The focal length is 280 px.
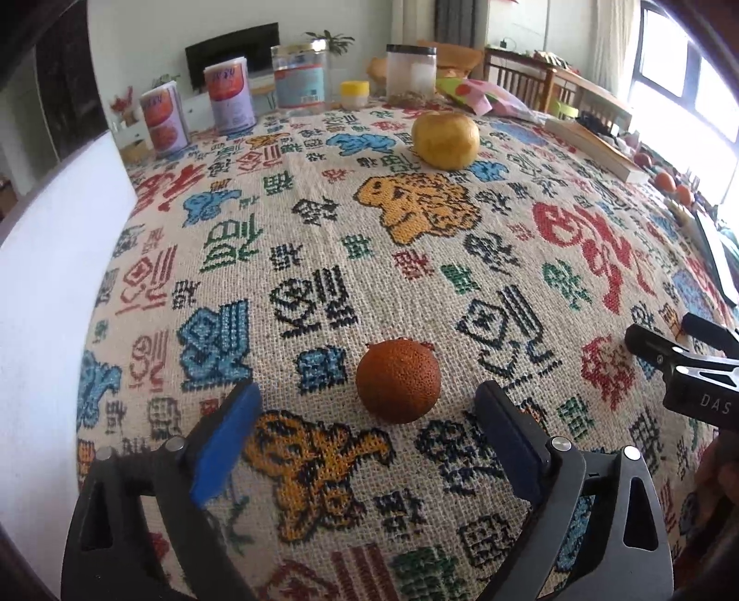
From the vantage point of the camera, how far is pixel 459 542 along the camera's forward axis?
0.076 meters

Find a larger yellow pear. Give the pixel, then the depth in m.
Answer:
(445,140), 0.208 m

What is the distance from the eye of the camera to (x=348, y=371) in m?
0.122

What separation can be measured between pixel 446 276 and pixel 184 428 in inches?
6.15

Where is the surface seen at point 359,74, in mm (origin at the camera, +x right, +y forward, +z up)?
(-61, 2022, 2169)

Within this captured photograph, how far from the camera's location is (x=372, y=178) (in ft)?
0.732

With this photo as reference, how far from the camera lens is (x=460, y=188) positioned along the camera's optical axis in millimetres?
215

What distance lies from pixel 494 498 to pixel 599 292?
0.502ft

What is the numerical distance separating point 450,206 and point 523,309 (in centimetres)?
9.8

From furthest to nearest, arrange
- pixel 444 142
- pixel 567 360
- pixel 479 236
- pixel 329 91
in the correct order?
pixel 329 91 > pixel 444 142 > pixel 479 236 > pixel 567 360

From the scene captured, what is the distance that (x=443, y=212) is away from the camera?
0.638ft

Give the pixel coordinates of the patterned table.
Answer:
(416, 241)

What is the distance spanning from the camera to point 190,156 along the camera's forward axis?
30.0cm

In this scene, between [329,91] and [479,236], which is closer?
[479,236]

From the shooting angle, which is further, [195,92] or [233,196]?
[195,92]

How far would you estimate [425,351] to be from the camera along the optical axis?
0.338ft

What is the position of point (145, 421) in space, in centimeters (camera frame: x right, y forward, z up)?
(-11.0, 10.2, -5.8)

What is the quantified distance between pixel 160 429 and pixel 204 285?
3.51 inches

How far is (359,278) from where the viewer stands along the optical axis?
0.154 metres

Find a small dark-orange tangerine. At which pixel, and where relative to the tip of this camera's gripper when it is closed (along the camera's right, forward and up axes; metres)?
(398, 380), offset (0.011, -0.037, 0.010)
